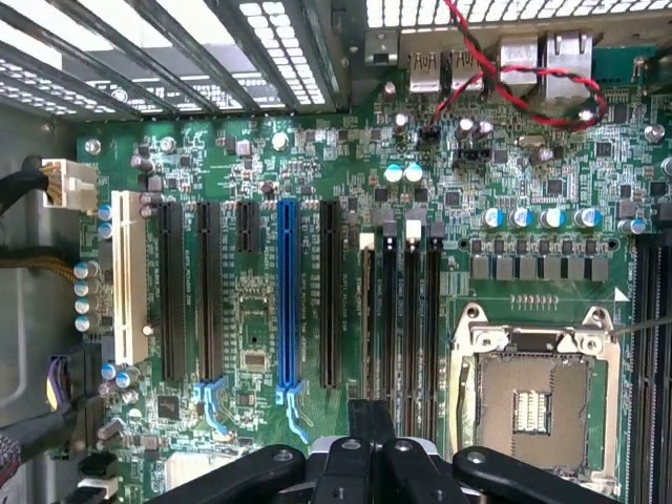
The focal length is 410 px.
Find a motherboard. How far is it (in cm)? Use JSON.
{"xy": [299, 265], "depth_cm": 20.6}
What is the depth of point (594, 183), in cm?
18.8
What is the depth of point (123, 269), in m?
0.202
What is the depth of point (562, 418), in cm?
19.3
